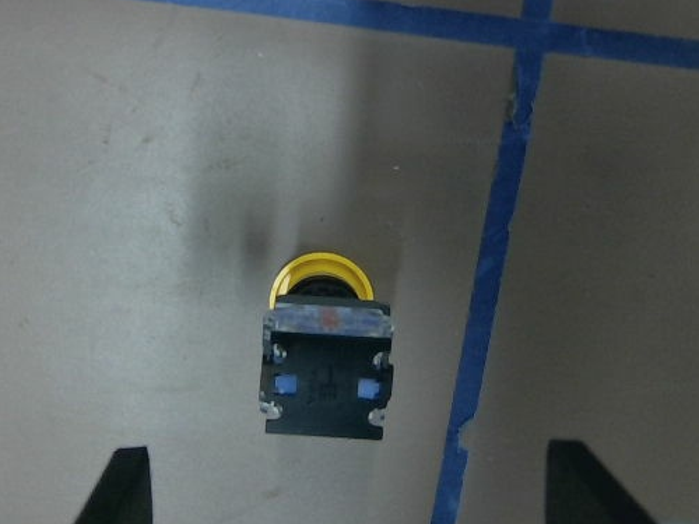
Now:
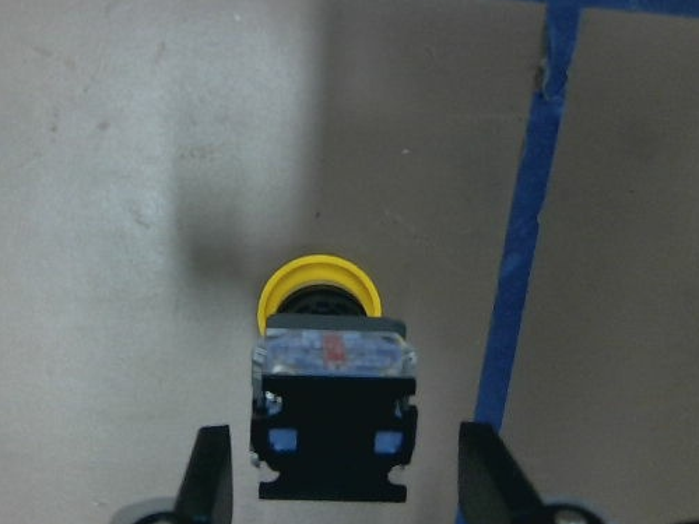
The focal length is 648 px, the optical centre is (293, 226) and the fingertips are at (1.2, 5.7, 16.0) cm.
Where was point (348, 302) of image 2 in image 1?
[344, 289]
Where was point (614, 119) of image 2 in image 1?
[572, 145]
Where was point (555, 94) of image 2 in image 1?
[522, 123]
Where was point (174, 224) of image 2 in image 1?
[201, 223]
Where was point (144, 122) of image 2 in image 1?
[181, 138]
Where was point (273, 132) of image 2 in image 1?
[286, 148]
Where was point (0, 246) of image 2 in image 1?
[56, 238]
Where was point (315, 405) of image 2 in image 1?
[311, 357]
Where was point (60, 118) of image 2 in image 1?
[112, 133]
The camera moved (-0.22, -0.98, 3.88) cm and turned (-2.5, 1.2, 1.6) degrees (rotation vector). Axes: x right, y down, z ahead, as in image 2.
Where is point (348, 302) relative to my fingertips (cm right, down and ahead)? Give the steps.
In image 1: (344, 289)
Lens distortion: small
Without the rotation = (344, 289) rotated by (2.5, -1.2, -1.6) degrees = (332, 259)
Parallax in y = 259 − 302 = -43 px
Pixels from centre = 259 − 226 = 33 px
Depth = (focal length × move down − pixels from centre × move ahead) ÷ parallax = (648 × (-0.98) − 33 × 3.88) ÷ (-43) = (-635.04 − 128.04) ÷ (-43) = -763.08 ÷ (-43) = 17.7 cm
Right of the camera = (x − centre x) × depth ÷ focal length = (348 − 293) × 17.7 ÷ 648 = 1.5 cm
Down from the camera = (y − centre y) × depth ÷ focal length = (302 − 226) × 17.7 ÷ 648 = 2.1 cm
Offset = (right, down, depth) − fingertips = (1.5, 2.1, 17.7) − (1.2, 5.7, 16.0) = (0.3, -3.6, 1.7) cm
Is that point where the fingertips would close? no
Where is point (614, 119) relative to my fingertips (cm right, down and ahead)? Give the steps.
In image 1: (572, 145)
Lens distortion: small
Without the rotation = (572, 145) rotated by (2.5, -1.2, -1.6) degrees = (555, 109)
Parallax in x = 555 − 614 = -59 px
Pixels from centre = 555 − 293 = 262 px
Depth = (focal length × move right − pixels from centre × move ahead) ÷ parallax = (648 × (-0.22) − 262 × 3.88) ÷ (-59) = (-142.56 − 1016.56) ÷ (-59) = -1159.12 ÷ (-59) = 19.6 cm
Right of the camera = (x − centre x) × depth ÷ focal length = (614 − 293) × 19.6 ÷ 648 = 9.7 cm
Down from the camera = (y − centre y) × depth ÷ focal length = (119 − 226) × 19.6 ÷ 648 = -3.2 cm
Offset = (right, down, depth) − fingertips = (9.7, -3.2, 19.6) − (1.2, 5.7, 16.0) = (8.5, -8.9, 3.6) cm
Is that point where the fingertips would close? no
